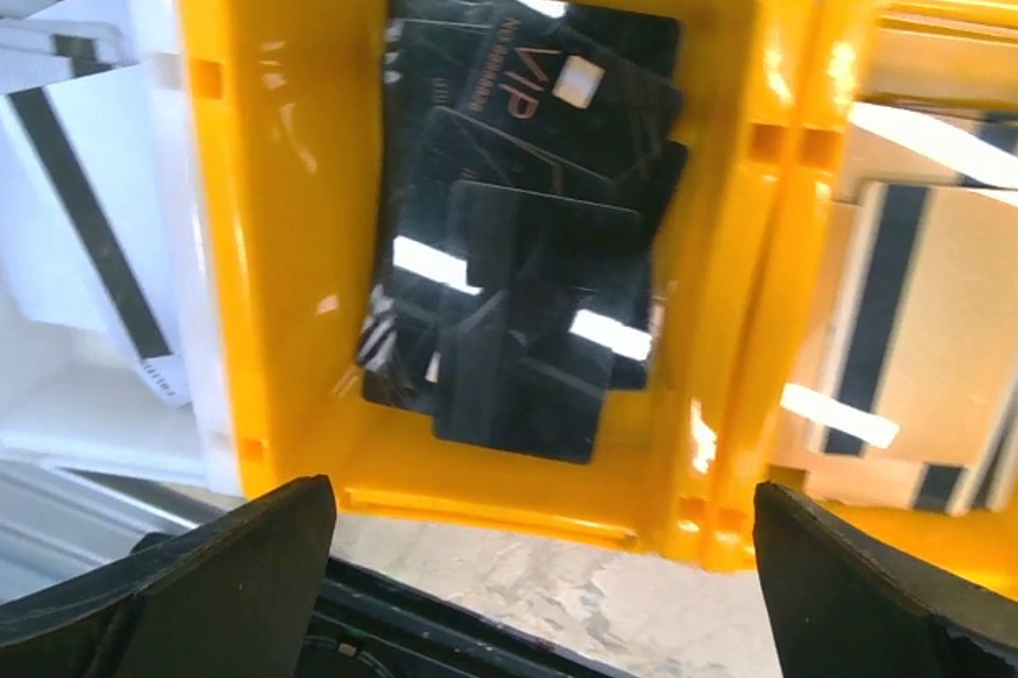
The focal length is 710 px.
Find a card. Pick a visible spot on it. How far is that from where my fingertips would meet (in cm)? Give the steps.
Where the fingertips would meet: pixel (539, 495), depth ≈ 14.8 cm
Card: pixel (554, 89), depth ≈ 18.5 cm
Ahead = object depth - fingertip depth = 18.5 - 14.8 = 3.7 cm
Right of the fingertips ≈ 0.2 cm
Down from the fingertips ≈ -10.0 cm
Straight-line distance = sqrt(ahead^2 + right^2 + down^2) = sqrt(3.7^2 + 0.2^2 + (-10.0)^2) = 10.7 cm
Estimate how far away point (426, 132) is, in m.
0.192
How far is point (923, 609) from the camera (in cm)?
8.1
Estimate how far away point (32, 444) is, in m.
0.230
